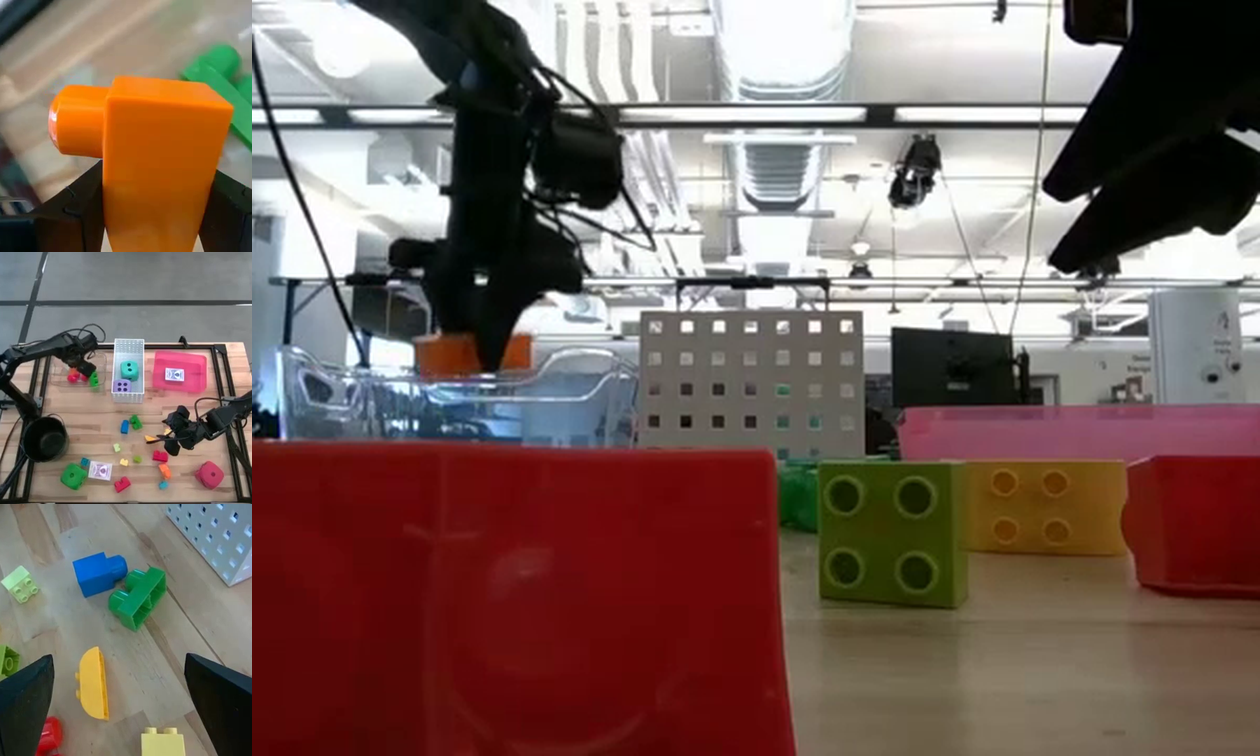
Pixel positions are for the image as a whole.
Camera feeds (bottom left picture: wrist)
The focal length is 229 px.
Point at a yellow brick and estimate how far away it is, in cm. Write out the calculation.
Pixel: (92, 682)
Opposite edges: (88, 649), (93, 718)
Size in pixels = sqrt((93 - 88)^2 + (718 - 649)^2) = 69 px
Actual size ≈ 6.0 cm
Depth = focal length * actual size / size in pixels = 229 * 6.0 / 69 = 19.9 cm
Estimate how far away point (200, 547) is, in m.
0.27
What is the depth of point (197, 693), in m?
0.10
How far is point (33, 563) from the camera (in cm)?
31.4
